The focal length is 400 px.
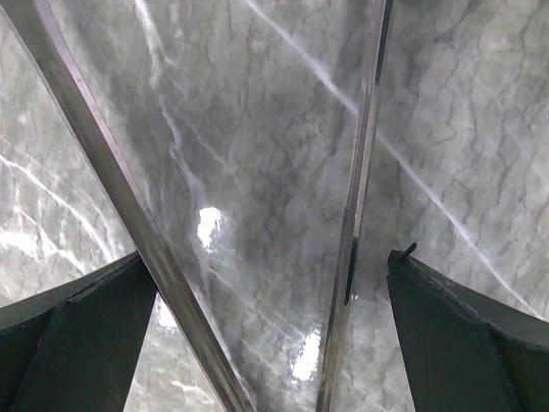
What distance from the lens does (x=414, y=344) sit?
11.6cm

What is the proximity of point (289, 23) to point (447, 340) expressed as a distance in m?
0.106

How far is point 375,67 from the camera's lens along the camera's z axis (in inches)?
5.28

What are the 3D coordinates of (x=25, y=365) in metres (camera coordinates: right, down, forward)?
(-0.048, 0.031, 0.077)

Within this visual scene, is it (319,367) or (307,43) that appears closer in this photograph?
(307,43)

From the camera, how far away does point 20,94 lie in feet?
0.463

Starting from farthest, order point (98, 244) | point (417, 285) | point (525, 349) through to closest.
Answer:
point (98, 244) → point (417, 285) → point (525, 349)

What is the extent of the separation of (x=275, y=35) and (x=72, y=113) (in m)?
0.074

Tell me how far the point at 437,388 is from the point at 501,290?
75mm

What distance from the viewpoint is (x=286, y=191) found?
146 mm

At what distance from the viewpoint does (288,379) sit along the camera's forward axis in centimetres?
16.8

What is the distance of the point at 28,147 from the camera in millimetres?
146

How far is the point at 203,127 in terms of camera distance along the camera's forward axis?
142 millimetres

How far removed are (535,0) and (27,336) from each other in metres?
0.169

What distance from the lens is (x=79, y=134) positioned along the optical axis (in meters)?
0.141

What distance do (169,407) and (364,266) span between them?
0.344 feet

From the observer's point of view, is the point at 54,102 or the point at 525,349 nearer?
the point at 525,349

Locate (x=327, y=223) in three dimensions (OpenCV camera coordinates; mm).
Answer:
(20, 7, 149)

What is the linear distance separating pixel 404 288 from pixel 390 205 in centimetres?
3.3

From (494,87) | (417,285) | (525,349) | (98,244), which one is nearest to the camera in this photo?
(525,349)

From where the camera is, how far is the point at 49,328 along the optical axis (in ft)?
0.278

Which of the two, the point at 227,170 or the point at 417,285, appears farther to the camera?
the point at 227,170

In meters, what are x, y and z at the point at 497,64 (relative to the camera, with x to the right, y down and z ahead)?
(0.076, -0.048, 0.132)
